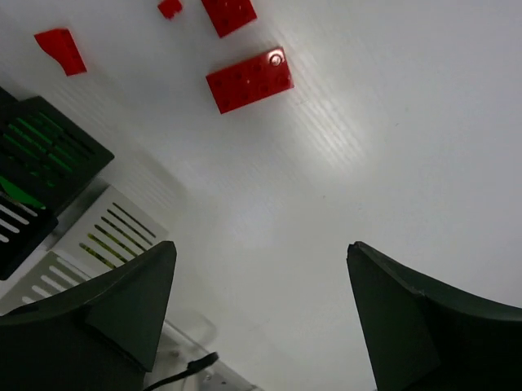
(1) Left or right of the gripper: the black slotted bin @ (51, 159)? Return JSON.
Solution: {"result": "left"}
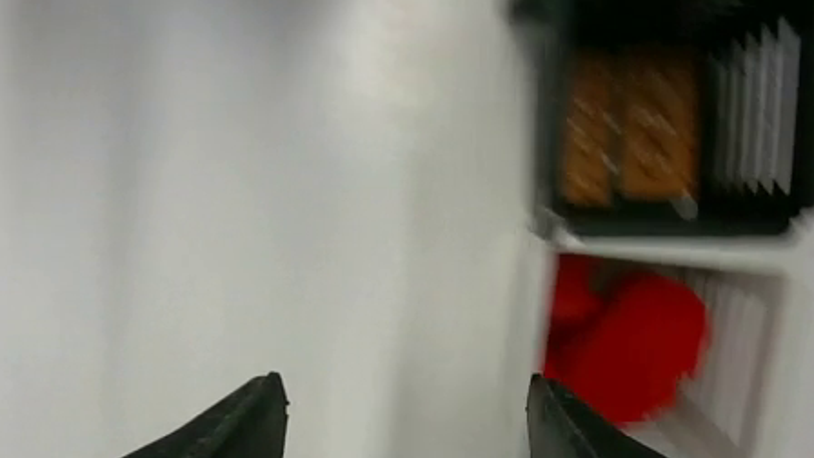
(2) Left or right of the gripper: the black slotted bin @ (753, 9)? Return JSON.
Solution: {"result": "right"}
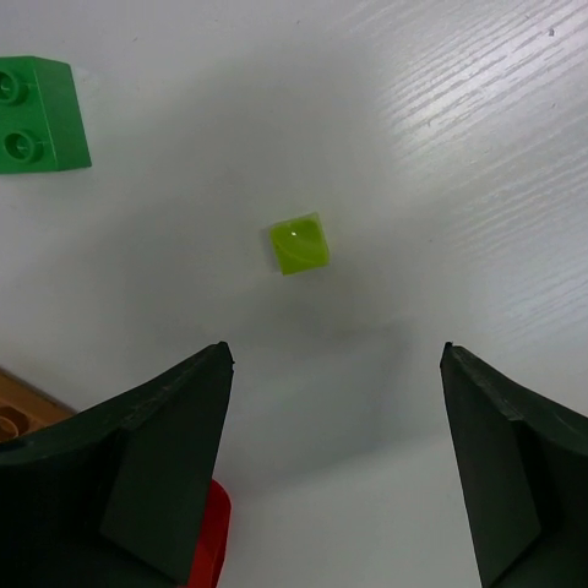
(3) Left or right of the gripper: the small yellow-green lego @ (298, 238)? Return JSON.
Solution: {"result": "left"}
